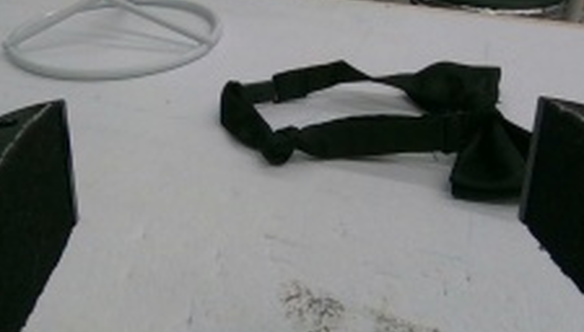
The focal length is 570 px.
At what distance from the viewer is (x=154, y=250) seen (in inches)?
7.54

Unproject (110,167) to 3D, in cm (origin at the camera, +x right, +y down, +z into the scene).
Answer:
(-7.6, 0.1, 23.2)

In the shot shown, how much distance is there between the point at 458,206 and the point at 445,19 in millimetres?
209

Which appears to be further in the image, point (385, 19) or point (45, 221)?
point (385, 19)

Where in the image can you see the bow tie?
(390,125)

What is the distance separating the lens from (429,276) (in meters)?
0.188

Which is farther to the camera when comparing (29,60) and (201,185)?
(29,60)

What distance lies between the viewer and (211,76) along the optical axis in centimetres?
30.5

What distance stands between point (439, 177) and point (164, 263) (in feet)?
0.372

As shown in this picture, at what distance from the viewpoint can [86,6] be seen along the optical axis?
0.388 metres

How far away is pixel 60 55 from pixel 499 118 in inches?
9.63

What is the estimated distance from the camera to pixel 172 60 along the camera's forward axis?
313 millimetres

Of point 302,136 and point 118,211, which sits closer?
point 118,211

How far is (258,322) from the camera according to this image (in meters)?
0.169

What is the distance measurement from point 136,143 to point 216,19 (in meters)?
0.145

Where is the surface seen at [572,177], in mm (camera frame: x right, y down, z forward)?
(44, 2, 95)

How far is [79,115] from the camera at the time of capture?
0.267 meters

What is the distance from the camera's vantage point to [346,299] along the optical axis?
17.8cm
